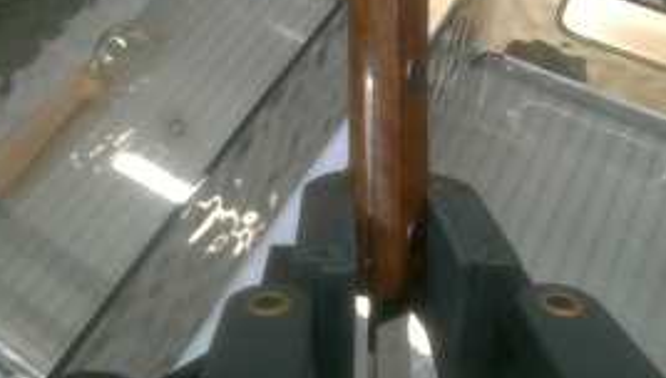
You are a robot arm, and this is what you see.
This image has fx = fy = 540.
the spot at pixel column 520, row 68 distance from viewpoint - 28 centimeters
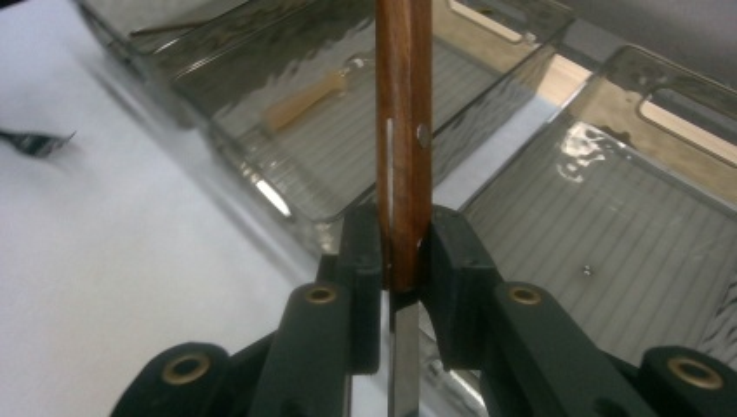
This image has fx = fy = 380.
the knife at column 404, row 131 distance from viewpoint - 7 centimeters
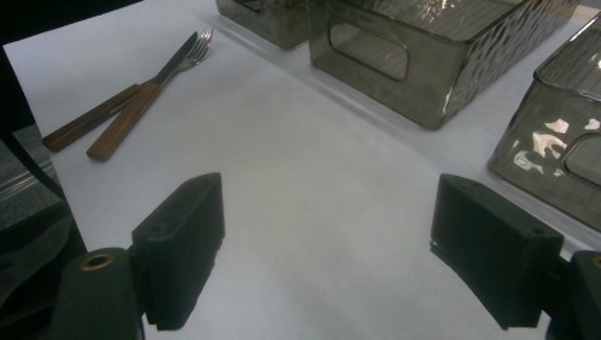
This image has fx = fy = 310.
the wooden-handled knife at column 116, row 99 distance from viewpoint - 30 centimeters
